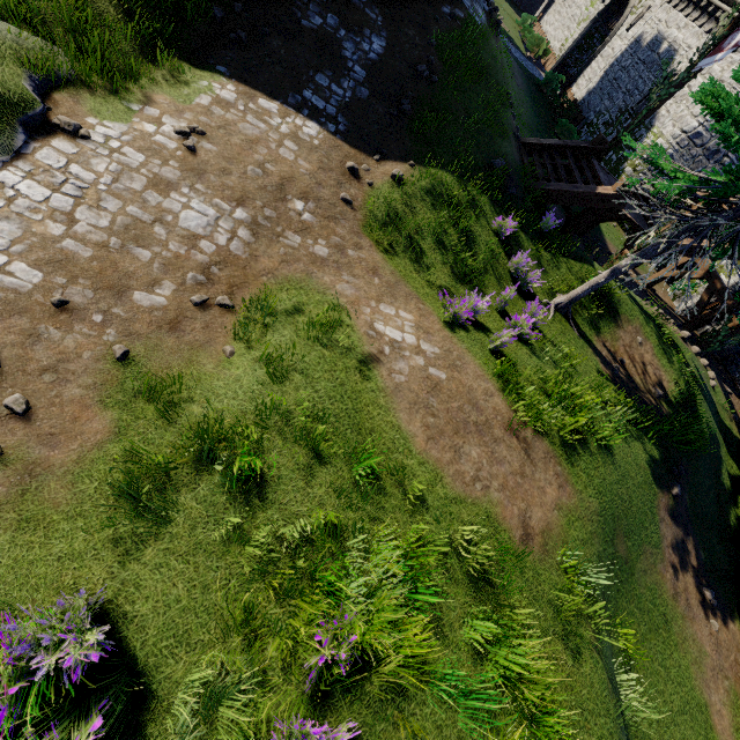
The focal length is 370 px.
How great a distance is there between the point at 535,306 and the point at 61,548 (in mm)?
9218

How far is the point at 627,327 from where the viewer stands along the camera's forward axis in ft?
37.2

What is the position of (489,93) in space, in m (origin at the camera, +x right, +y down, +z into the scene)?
(3.66, -8.47, 11.32)

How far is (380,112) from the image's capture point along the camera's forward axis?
30.7ft

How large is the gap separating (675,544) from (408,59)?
45.5 feet

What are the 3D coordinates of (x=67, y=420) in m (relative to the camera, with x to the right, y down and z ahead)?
(-3.39, 0.56, 4.15)

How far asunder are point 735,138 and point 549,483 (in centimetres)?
615

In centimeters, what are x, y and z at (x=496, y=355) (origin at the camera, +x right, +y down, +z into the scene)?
(259, -30, 756)

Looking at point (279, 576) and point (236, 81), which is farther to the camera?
point (236, 81)

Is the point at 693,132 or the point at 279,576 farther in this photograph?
the point at 693,132

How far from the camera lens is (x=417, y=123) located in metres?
9.62

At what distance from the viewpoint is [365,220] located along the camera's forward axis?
8.26 meters

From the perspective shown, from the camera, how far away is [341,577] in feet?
13.0

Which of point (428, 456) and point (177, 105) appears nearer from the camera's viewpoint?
point (428, 456)

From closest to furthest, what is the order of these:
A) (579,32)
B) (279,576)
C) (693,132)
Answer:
(279,576)
(693,132)
(579,32)

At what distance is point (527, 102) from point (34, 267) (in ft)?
88.7

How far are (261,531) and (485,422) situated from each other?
3.91 meters

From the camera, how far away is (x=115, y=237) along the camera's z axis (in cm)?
537

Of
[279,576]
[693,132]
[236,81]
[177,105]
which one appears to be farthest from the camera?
[693,132]

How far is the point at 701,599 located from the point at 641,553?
8.48 ft

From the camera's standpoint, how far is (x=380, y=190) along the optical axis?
870cm

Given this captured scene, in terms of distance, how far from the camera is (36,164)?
5.25 metres

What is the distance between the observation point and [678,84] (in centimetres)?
1257
